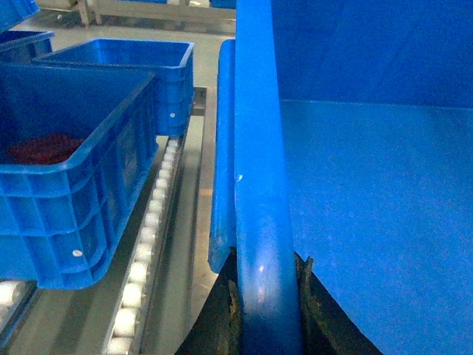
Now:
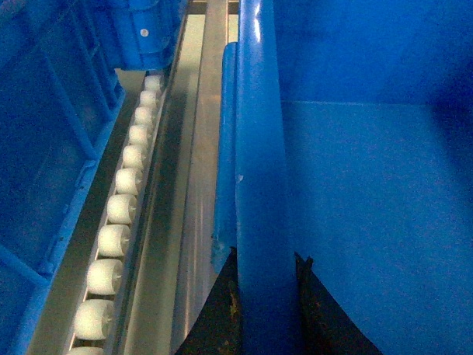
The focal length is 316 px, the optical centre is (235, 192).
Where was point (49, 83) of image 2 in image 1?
[138, 125]
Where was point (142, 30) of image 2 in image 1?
[171, 114]
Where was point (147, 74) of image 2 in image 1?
[169, 139]
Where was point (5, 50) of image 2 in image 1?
[133, 105]
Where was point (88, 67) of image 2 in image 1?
[149, 124]
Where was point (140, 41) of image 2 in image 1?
[169, 119]
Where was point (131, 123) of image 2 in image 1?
[161, 161]
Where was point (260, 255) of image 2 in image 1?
moved
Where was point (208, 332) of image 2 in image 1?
on the gripper
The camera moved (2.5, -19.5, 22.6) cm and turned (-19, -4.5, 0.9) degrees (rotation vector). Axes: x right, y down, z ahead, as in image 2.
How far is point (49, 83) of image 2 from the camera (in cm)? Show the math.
In image 1: (138, 125)
Lens distortion: small
With the camera's turn undone = (138, 125) rotated by (19, 4.5, -0.9) degrees = (151, 7)
Shift in x = 151 - 49 = 102 px
Pixels from centre = 151 - 235 = -84 px
Depth = (focal length · move right - pixels from centre · move ahead) / shift = (316 · 2.5 - (-84) · 22.6) / 102 = (790 - (-1898.4)) / 102 = 2688.4 / 102 = 26.4 cm
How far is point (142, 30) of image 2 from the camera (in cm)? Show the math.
In image 1: (171, 114)
Lens distortion: small
With the camera's turn undone = (171, 114) rotated by (19, 4.5, -0.9) degrees = (187, -9)
Shift in x = 187 - 142 = 45 px
Pixels from centre = 187 - 235 = -48 px
Depth = (focal length · move right - pixels from centre · move ahead) / shift = (316 · 2.5 - (-48) · 22.6) / 45 = (790 - (-1084.8)) / 45 = 1874.8 / 45 = 41.7 cm
